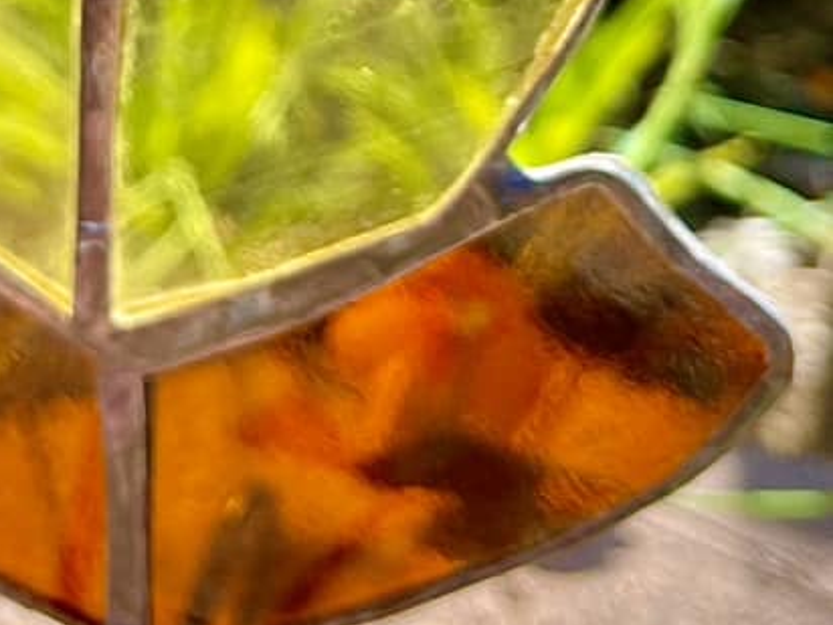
Question: What's the camera depth reading for point column 358, row 296?
Answer: 229 millimeters

Question: How much distance separates the camera from point column 136, row 259?
Answer: 235 millimeters

Question: What's the range from the camera to the brown glass panel at pixel column 437, row 425?
Answer: 233 millimeters

Question: How far away does the stained glass suncatcher at pixel column 162, row 75 sit from the point where this was shot?
Answer: 236 millimeters

Question: What depth would a depth sensor at the camera report for point column 221, row 516?
Answer: 241 millimeters

Question: From the stained glass suncatcher at pixel column 162, row 75, how far is the brown glass panel at pixel column 437, row 425?
Answer: 38 millimeters

Question: Between point column 136, row 259 and point column 358, row 296, how far is it?
Answer: 20 millimeters

Question: distance camera point column 540, row 413
Answer: 230 millimeters

